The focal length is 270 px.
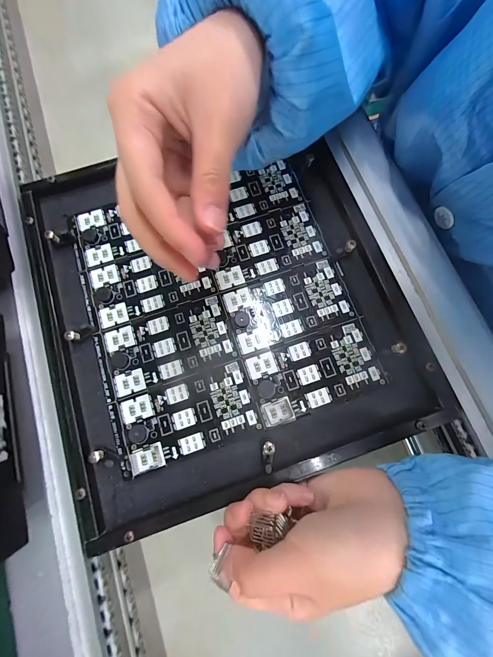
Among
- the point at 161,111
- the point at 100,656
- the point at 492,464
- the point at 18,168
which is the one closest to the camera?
the point at 161,111

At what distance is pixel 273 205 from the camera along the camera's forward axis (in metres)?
0.24

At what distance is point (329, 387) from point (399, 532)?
0.09m

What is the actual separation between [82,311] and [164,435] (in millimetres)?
121

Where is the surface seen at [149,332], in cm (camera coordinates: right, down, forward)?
(-7.7, 0.3, 21.8)

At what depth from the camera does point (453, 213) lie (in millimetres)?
225

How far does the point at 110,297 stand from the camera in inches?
8.83

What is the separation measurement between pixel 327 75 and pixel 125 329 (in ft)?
0.68

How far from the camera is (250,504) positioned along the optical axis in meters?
0.16

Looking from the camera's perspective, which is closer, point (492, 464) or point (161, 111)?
point (161, 111)

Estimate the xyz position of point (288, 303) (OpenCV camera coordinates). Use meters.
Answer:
(0.034, -0.020, 0.222)

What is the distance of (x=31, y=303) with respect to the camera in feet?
0.73

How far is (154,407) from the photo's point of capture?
0.670ft

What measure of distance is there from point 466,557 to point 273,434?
113 mm

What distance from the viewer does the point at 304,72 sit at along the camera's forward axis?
13.4 centimetres

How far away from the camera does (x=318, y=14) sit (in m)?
0.12

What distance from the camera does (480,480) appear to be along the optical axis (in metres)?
0.14

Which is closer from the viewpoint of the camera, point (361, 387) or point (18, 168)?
point (361, 387)

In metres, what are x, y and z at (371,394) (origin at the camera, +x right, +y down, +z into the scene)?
(0.094, 0.050, 0.205)

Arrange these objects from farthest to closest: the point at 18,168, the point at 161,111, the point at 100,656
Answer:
the point at 18,168
the point at 100,656
the point at 161,111

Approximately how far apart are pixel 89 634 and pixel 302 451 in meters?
0.18

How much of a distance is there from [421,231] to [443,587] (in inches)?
9.33
